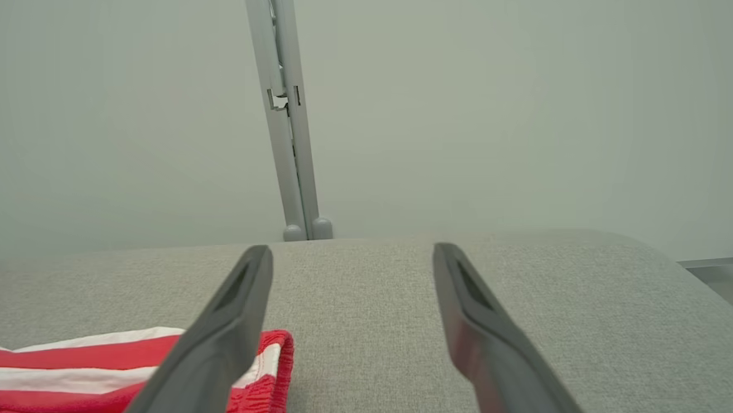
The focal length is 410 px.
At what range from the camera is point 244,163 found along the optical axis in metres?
0.730

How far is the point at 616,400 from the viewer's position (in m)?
0.255

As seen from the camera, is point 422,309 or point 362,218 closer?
point 422,309

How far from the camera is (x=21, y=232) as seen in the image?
2.507 ft

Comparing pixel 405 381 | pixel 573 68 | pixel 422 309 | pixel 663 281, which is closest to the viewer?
pixel 405 381

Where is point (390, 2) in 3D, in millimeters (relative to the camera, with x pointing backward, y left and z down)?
(-651, -38, -320)

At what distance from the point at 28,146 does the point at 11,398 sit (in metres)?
0.657

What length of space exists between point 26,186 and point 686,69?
3.957 feet

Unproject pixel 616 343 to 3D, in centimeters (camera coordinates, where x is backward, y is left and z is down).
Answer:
(-30.0, -18.1, 10.0)

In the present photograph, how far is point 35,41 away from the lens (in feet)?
2.065

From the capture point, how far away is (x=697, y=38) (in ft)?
2.272

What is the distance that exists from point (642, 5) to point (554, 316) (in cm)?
60.3

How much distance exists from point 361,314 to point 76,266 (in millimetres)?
353

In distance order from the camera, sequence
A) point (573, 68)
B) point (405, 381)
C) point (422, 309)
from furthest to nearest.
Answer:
point (573, 68) → point (422, 309) → point (405, 381)

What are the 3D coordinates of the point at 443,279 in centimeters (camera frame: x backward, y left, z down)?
(-9.7, -1.8, 1.7)

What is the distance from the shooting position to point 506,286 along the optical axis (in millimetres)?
365

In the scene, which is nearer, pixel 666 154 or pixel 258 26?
pixel 258 26

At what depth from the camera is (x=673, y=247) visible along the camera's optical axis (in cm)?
85.8

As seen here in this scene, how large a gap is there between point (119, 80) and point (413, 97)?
1.640ft

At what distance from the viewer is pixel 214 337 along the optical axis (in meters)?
0.075

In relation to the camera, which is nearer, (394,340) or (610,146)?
(394,340)

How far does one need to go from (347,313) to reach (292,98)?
1.555 ft

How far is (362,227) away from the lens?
2.650ft
